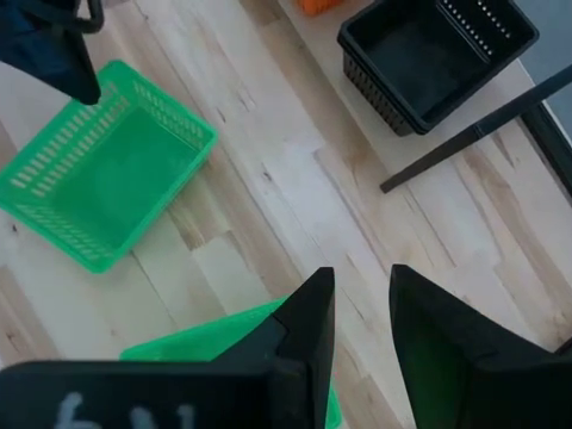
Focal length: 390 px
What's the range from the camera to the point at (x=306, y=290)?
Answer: ~3.4 inches.
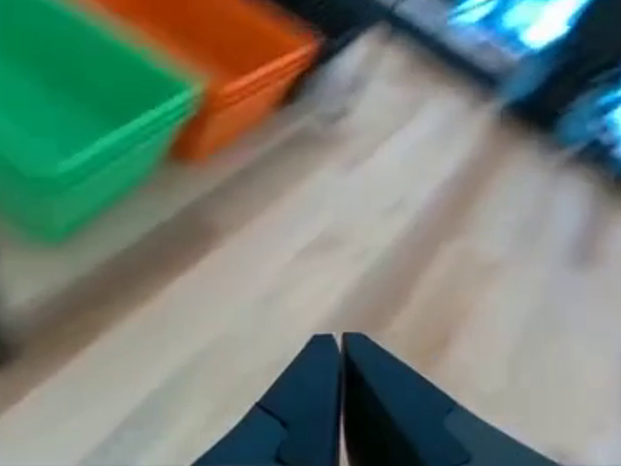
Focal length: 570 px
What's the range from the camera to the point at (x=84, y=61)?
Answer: ~13.0 inches.
